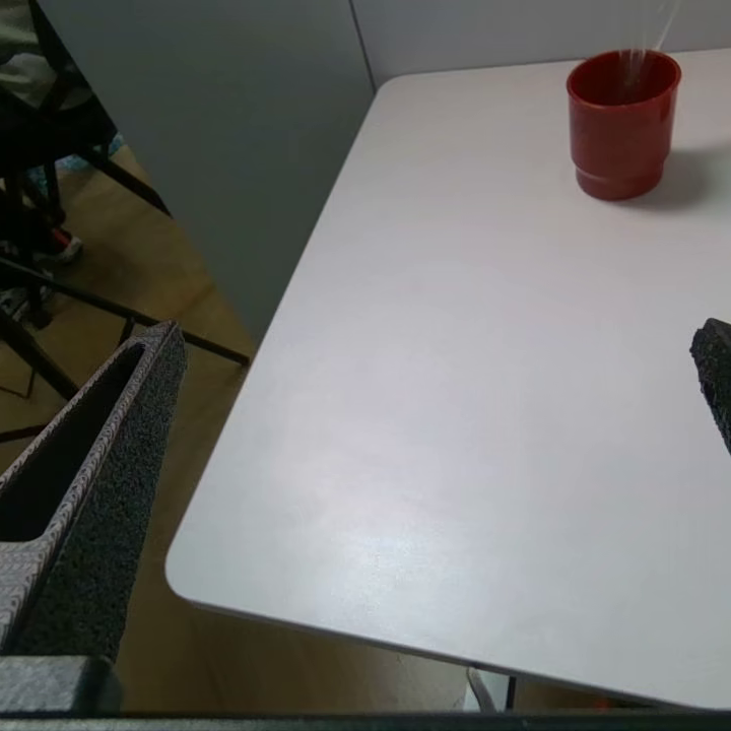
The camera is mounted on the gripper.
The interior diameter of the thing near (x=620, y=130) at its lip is 7.3 centimetres.
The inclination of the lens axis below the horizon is 50°.
